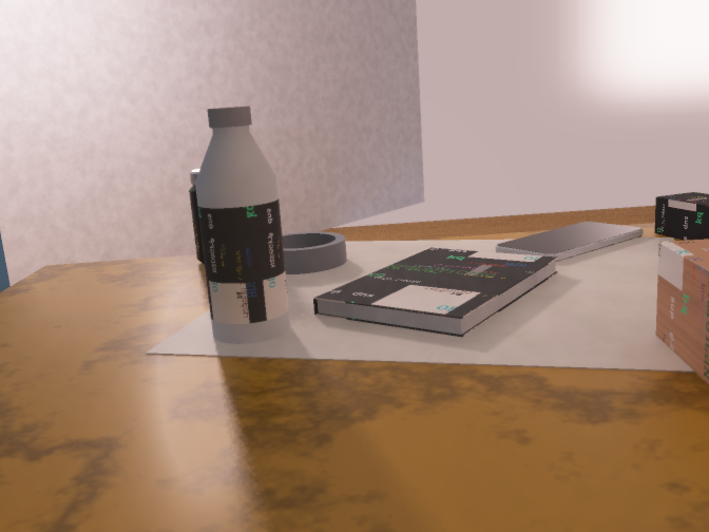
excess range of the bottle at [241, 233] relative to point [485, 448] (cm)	15.1
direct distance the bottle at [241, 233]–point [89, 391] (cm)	14.2
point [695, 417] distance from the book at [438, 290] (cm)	23.6
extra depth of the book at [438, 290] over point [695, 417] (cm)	20.2
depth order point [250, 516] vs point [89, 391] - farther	point [89, 391]
